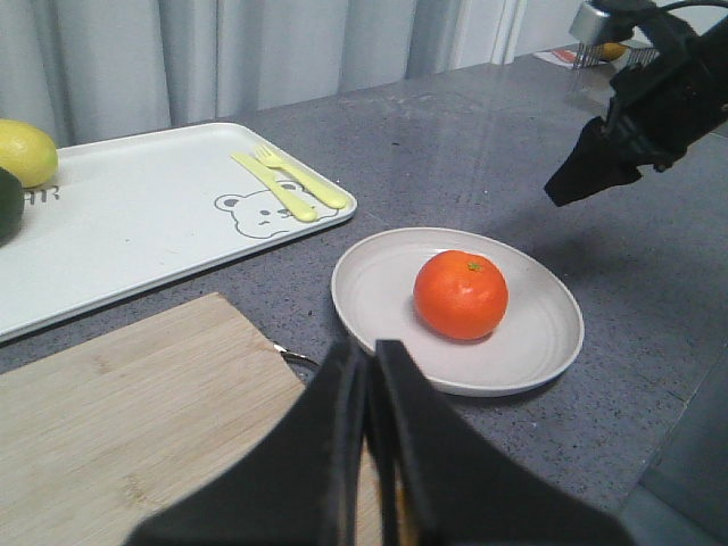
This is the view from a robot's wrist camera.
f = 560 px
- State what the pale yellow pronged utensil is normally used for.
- It is normally used for picking up food to eat.
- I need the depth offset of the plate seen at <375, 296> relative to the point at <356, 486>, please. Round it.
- 37 cm.
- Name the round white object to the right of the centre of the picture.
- It is a white plate.
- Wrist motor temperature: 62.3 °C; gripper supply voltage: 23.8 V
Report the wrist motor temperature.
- 62.3 °C
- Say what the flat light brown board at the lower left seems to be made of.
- It seems to be made of wood.
